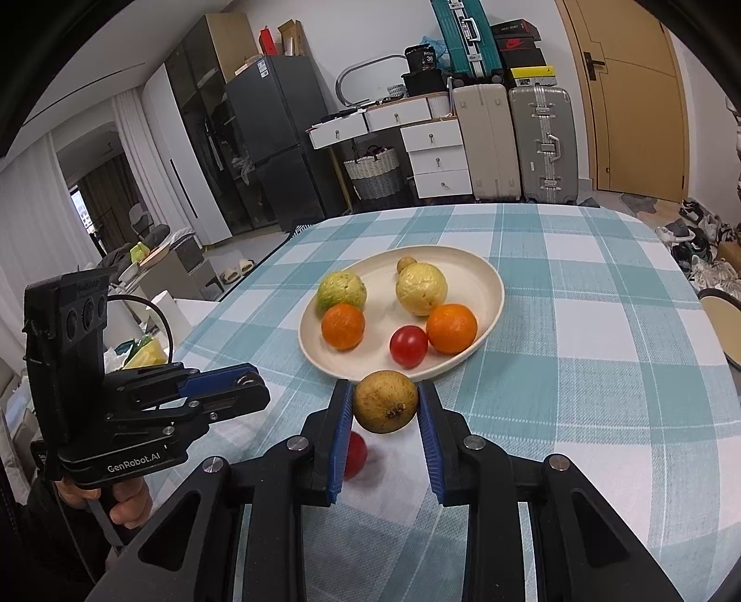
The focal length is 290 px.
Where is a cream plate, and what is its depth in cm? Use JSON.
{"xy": [481, 278], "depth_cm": 26.7}
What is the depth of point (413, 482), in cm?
15.5
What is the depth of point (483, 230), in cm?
37.7
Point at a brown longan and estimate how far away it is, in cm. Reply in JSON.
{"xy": [386, 400], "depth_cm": 10.6}
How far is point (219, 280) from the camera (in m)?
1.624
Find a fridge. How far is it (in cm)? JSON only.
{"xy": [273, 139], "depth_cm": 161.1}
